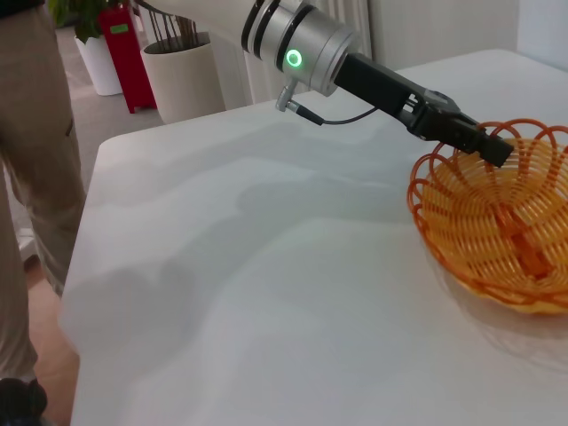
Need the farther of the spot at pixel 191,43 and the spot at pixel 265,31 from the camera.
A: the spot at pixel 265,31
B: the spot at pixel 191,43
B
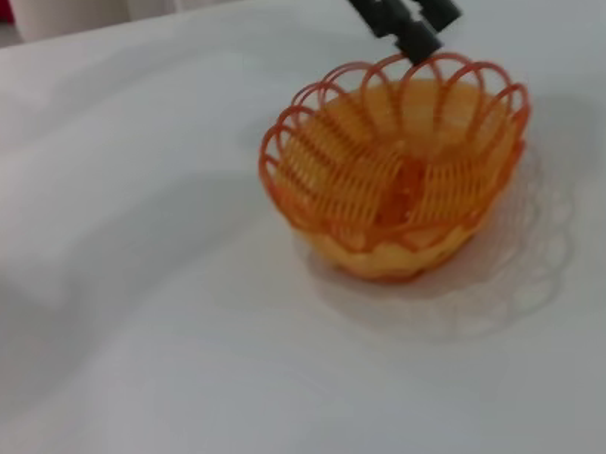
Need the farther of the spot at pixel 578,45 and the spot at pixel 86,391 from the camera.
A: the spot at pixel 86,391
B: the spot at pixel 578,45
B
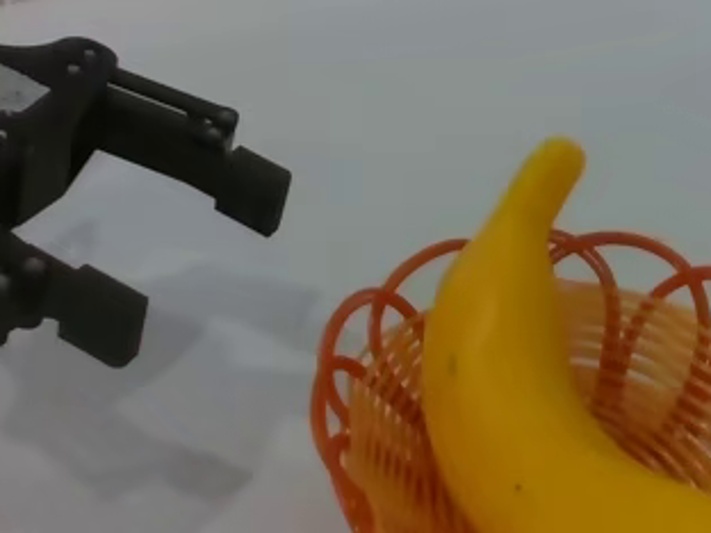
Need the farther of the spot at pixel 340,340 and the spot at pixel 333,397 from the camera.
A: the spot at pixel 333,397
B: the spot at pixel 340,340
B
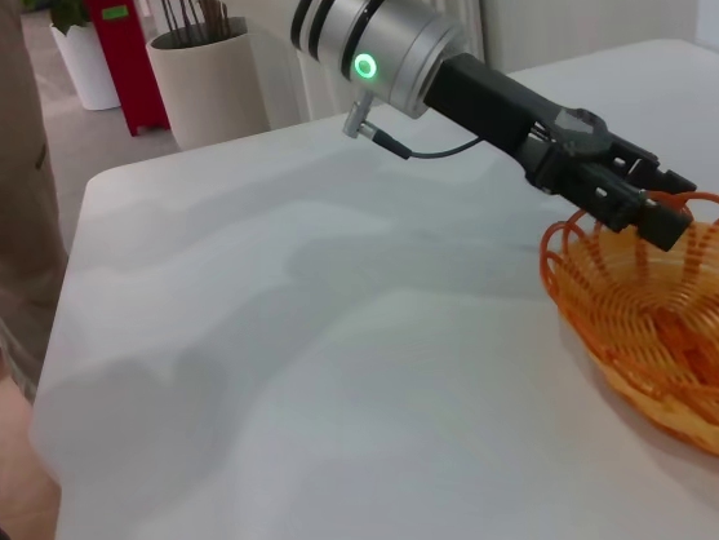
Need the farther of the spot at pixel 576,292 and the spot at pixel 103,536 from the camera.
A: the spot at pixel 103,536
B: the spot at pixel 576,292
B
